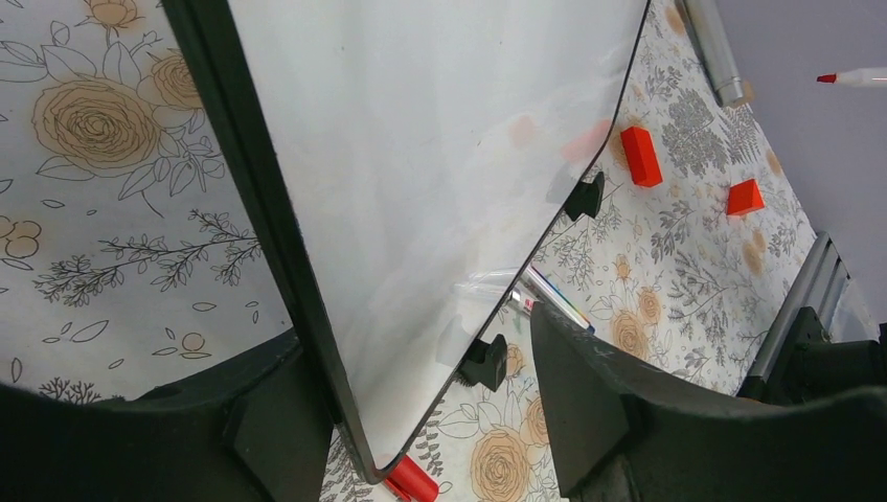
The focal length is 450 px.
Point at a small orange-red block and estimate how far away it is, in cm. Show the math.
Pixel: (636, 136)
Edges: (632, 126), (649, 187)
Apparent size = sqrt((649 - 632)**2 + (187 - 126)**2) = 63 px
Actual size ~ 5.5 cm
Depth = focal length * actual size / apparent size = 450 * 5.5 / 63 = 39.3 cm
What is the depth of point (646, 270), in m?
0.359
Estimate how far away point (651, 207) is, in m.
0.392
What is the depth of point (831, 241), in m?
0.646
